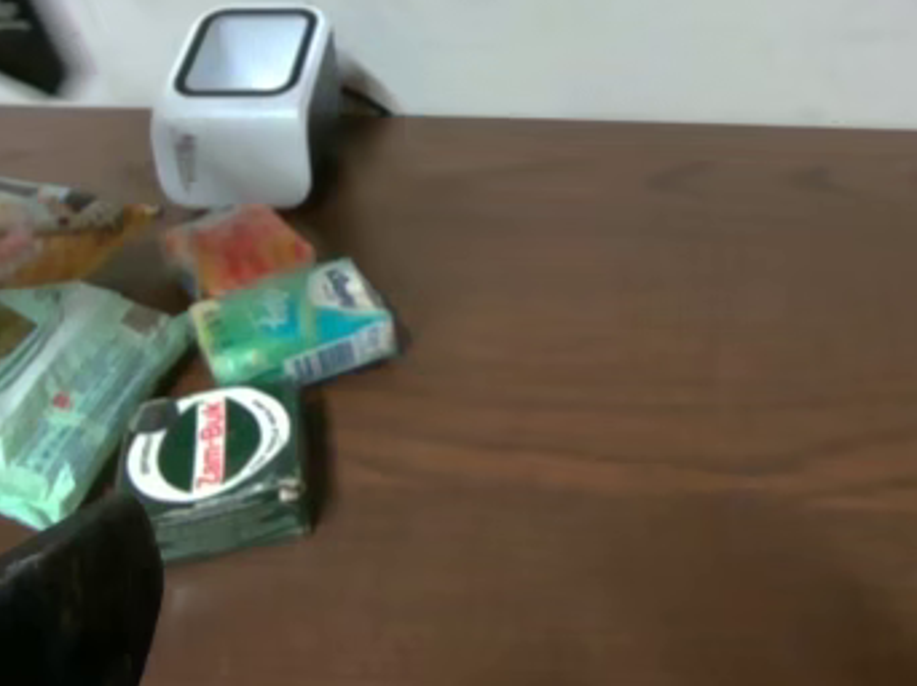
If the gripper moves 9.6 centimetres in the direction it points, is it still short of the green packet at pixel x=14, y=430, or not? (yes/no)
Yes
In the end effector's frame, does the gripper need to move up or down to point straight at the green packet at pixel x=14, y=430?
Down
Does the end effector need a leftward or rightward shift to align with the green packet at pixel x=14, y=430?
left
